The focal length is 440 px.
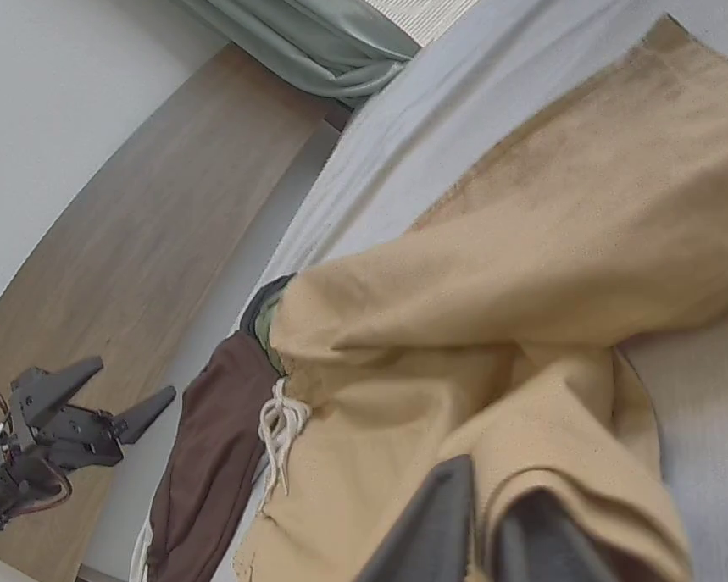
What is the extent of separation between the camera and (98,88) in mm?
1092

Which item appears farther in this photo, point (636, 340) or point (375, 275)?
point (375, 275)

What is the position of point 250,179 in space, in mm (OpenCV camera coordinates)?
(-320, -298, 1203)

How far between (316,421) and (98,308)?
80.0cm

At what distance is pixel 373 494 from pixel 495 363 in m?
0.11

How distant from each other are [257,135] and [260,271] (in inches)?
15.74

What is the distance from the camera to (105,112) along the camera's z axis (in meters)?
1.09

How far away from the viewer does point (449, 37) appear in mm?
900

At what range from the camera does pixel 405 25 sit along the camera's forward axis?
121.9cm

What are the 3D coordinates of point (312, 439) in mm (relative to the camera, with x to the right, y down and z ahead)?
(-43, 115, 345)

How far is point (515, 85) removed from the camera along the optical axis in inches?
15.29

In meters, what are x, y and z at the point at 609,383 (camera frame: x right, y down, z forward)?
(0.086, 0.036, 0.142)

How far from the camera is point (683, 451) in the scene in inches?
4.51

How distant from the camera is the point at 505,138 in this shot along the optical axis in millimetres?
322

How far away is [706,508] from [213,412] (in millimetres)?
547

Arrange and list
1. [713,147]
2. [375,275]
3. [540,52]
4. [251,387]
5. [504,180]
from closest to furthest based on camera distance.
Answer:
[713,147], [375,275], [504,180], [540,52], [251,387]

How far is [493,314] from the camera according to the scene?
0.16 metres

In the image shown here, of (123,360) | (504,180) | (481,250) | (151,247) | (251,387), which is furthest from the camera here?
(151,247)

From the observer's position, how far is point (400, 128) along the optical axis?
71.3cm

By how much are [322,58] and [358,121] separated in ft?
0.79

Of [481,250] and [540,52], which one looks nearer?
[481,250]

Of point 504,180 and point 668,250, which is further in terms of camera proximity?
point 504,180

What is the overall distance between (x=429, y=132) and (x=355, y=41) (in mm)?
816
